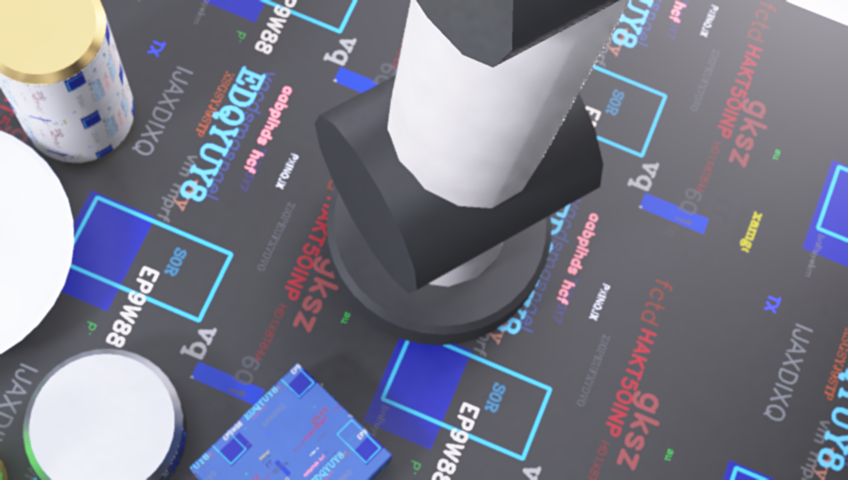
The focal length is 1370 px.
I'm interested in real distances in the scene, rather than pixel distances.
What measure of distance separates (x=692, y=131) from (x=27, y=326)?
41.4 centimetres

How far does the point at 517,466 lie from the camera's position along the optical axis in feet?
2.575

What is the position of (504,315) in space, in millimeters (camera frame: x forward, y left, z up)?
(779, -46, -43)

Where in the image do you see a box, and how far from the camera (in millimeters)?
[295,439], 753 millimeters

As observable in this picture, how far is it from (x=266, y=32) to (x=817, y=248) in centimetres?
36.4

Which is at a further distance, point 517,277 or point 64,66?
point 517,277

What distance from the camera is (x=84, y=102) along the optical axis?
74.6 centimetres

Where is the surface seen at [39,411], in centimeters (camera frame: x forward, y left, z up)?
(74.1, 20.7, -9.2)

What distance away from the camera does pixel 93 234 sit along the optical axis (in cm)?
80.9

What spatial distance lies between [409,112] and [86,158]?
306mm

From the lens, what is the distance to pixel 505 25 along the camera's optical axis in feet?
1.235

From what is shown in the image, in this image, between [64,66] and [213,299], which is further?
[213,299]

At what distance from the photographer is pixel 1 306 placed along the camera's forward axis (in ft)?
2.583

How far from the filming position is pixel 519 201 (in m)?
0.656

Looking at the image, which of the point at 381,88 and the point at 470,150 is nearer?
the point at 470,150

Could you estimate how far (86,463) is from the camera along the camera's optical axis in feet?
2.410

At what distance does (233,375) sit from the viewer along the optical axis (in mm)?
790

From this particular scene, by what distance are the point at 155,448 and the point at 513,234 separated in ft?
0.753
